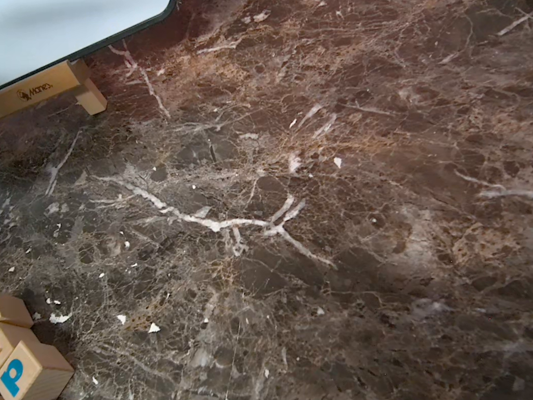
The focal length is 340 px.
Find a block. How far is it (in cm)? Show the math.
Pixel: (35, 373)
Opposite edges: (6, 360), (57, 395)
Size in the image = sqrt((57 - 6)^2 + (395 - 360)^2) = 62 px
Actual size: about 3.9 cm
Distance = focal length * actual size / size in the image = 340 * 3.9 / 62 = 21.4 cm
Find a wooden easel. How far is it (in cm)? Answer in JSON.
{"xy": [62, 78], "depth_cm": 30.2}
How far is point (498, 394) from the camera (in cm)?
15.9
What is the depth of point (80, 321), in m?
0.26
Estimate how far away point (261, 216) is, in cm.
24.0
